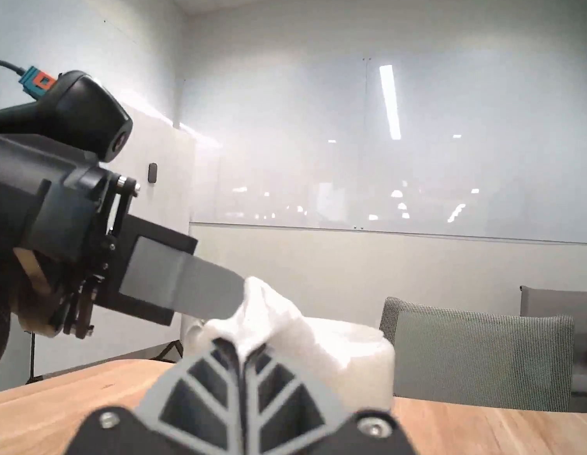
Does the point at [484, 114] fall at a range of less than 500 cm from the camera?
Yes
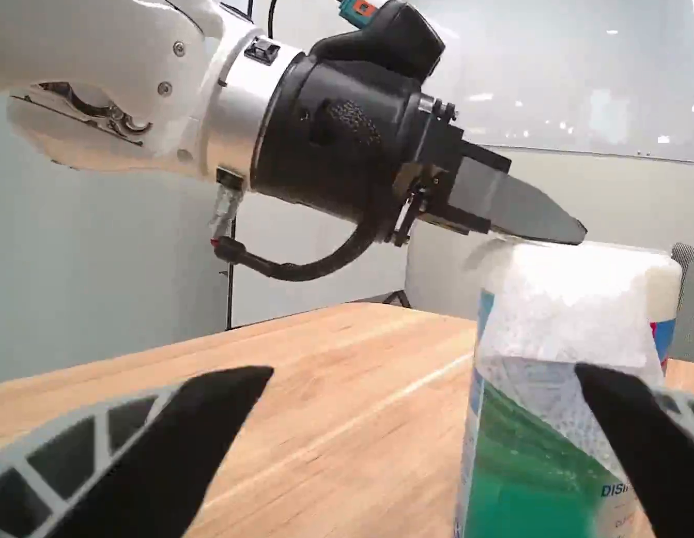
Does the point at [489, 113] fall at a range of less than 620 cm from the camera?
Yes
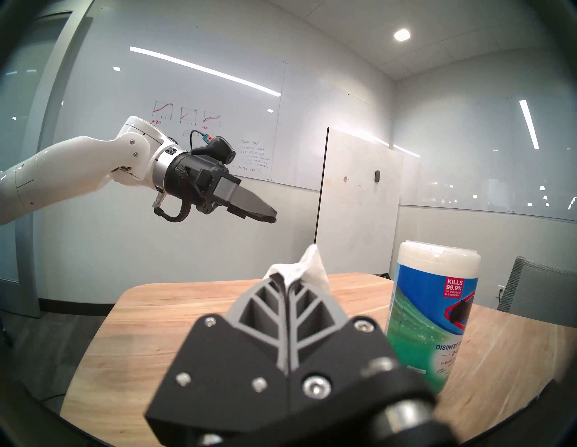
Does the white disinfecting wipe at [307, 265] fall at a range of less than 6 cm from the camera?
No
